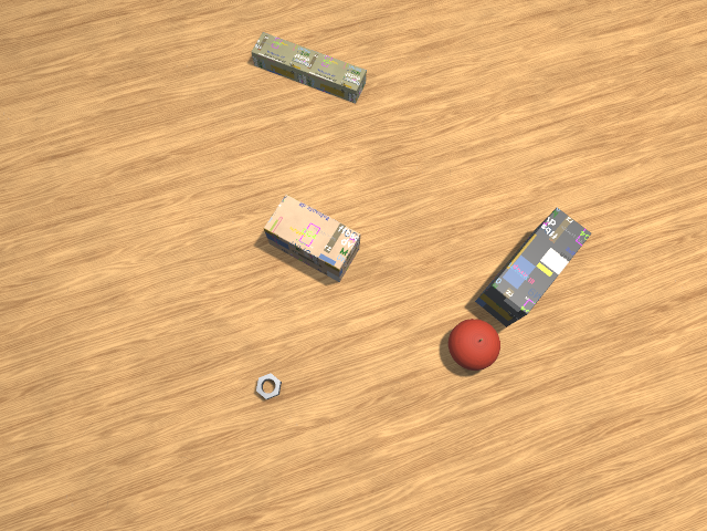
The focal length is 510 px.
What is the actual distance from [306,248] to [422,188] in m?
0.239

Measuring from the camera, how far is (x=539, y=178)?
0.871 meters

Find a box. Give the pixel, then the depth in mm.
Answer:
(533,268), 722 mm

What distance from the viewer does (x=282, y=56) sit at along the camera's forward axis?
88.9 centimetres

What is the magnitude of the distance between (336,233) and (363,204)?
0.379ft

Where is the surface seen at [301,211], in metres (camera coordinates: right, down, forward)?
(-0.079, -0.080, 0.767)

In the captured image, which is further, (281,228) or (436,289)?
(436,289)

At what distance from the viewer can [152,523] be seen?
69.8cm

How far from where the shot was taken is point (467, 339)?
0.718 meters

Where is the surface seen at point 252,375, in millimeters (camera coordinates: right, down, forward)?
(-150, 164, 761)

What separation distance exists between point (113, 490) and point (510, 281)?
625 mm

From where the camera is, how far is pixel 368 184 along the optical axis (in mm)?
861

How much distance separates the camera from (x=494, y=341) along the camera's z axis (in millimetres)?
721

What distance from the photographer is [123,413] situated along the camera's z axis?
0.741 m

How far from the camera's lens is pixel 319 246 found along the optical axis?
29.56 inches

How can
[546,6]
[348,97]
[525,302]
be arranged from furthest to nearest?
[546,6] → [348,97] → [525,302]

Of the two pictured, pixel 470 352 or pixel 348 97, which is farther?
pixel 348 97

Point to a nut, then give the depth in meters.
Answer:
(263, 381), 0.744 meters

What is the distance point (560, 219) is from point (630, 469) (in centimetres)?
37.1
